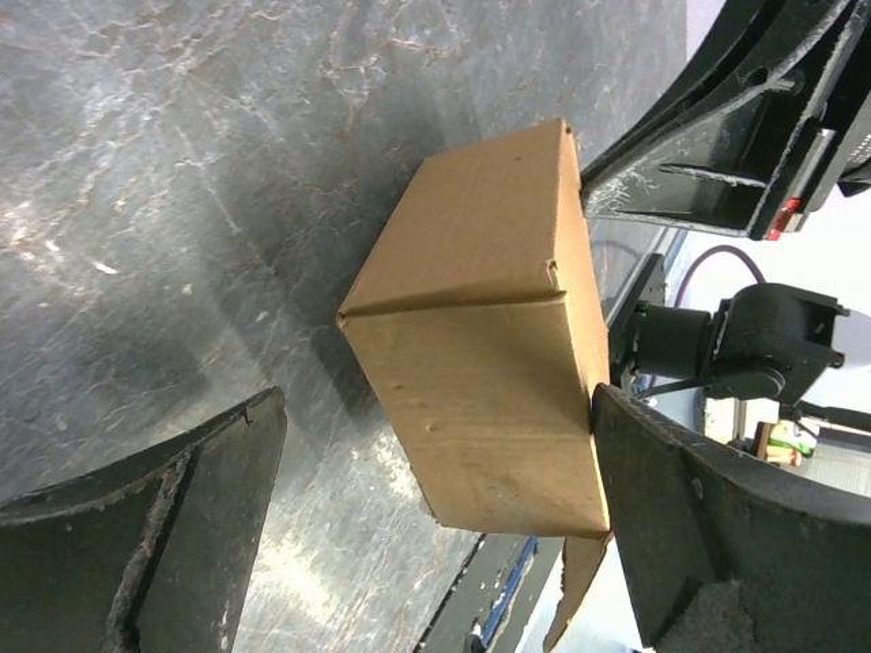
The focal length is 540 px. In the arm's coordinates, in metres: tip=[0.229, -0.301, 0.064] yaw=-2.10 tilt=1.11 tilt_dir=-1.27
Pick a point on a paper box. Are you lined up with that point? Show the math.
Paper box: at (472, 325)
Where the gripper would land if lowered straight down: (417, 393)
Gap right in the picture ≈ -0.002 m
Gap up in the picture ≈ 0.022 m
Picture right, in the arm's axes = (cos(yaw), sin(yaw)) = (cos(-2.10), sin(-2.10)) = (-0.505, -0.863)
Picture up, in the arm's axes = (-sin(yaw), cos(yaw)) = (0.863, -0.505)
Move = gap right × picture right + gap up × picture up = -0.002 × (-0.505, -0.863) + 0.022 × (0.863, -0.505) = (0.020, -0.009) m
New position = tip + move = (0.229, -0.301) + (0.020, -0.009) = (0.249, -0.310) m
Length of the move = √(0.020² + (-0.009)²) = 0.022 m
Lined up (within 0.02 m)? 0.022 ≥ 0.02, so no
